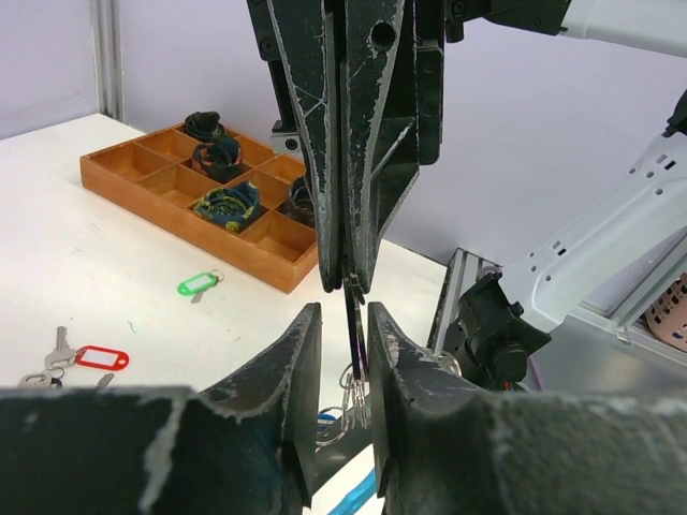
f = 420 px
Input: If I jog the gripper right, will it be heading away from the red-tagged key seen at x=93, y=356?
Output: Yep
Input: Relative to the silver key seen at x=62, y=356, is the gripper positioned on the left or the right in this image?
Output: Right
